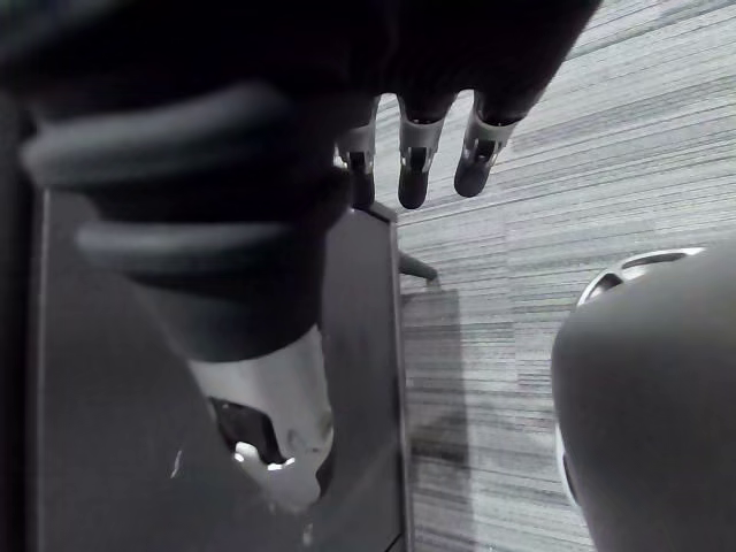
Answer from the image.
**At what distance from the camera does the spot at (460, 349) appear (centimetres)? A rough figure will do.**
Roughly 69 cm

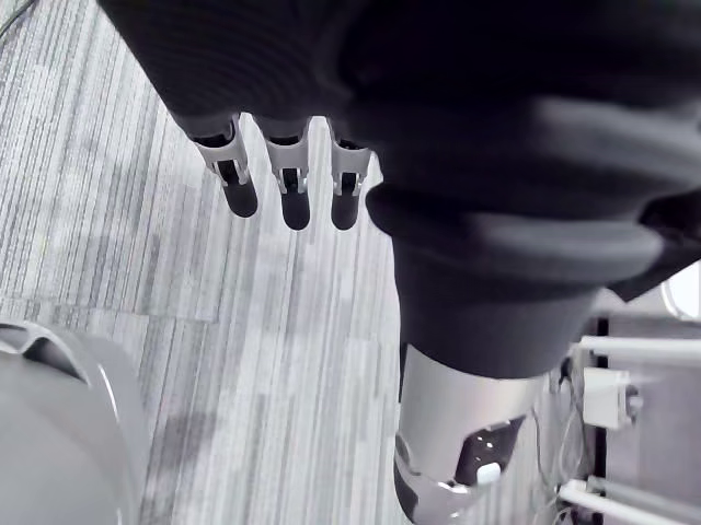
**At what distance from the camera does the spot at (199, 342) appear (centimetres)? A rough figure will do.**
Roughly 59 cm

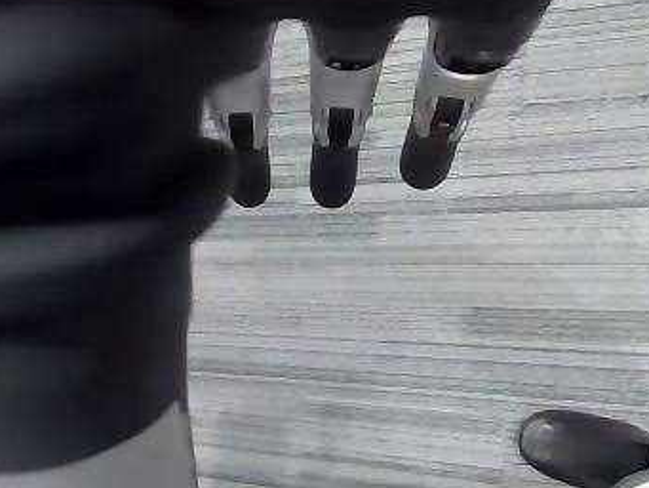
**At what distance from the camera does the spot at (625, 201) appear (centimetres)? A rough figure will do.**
Roughly 64 cm

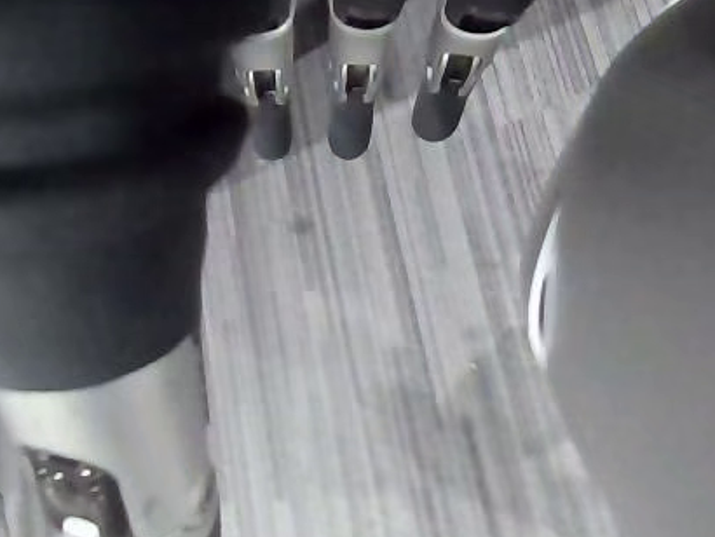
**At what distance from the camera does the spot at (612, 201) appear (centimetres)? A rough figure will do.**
Roughly 16 cm

